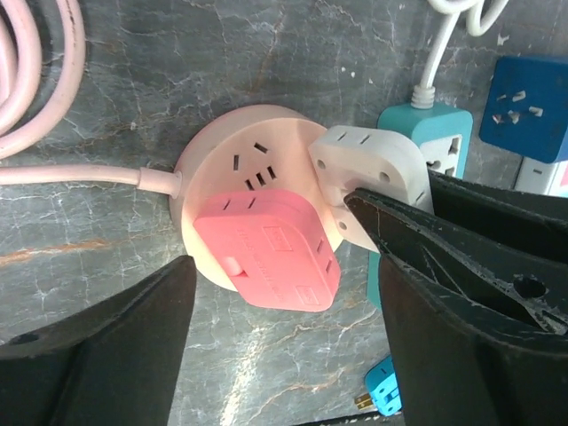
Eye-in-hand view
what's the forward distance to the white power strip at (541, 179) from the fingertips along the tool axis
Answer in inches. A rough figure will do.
5 in
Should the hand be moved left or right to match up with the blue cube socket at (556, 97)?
right
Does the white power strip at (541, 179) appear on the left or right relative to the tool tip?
right
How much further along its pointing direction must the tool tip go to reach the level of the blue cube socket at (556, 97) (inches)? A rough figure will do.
5 in
